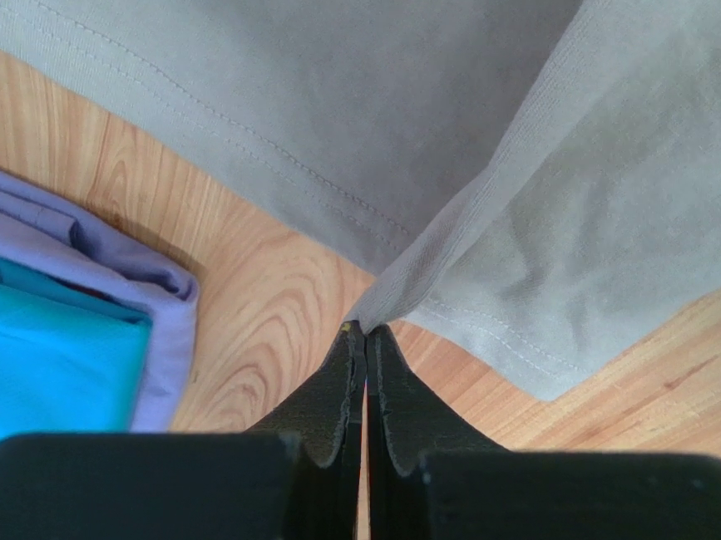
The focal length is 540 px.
<question>Give the depth of the spot at pixel 539,346 relative to the camera. I need it in metres. Digits only.</question>
<answer>0.177</answer>
<question>Straight-line distance, the spot at pixel 337,59 to the spot at pixel 262,298? I need it in metres. Digits only.</question>
<answer>0.098</answer>
<question>What's the 3D distance the spot at pixel 397,153 to the spot at pixel 539,346? I need it in metres. Digits only.</question>
<answer>0.080</answer>
<question>From where this photo was taken, how far away is the spot at pixel 337,59? I need it in metres. Digits only.</question>
<answer>0.140</answer>
<question>Please estimate how far the spot at pixel 177,252 lies from the spot at pixel 551,89. I need it in metres. Digits only.</question>
<answer>0.142</answer>
<question>Please tell me the depth of the spot at pixel 397,153 as seen from the camera. I need it in metres. Digits only.</question>
<answer>0.152</answer>
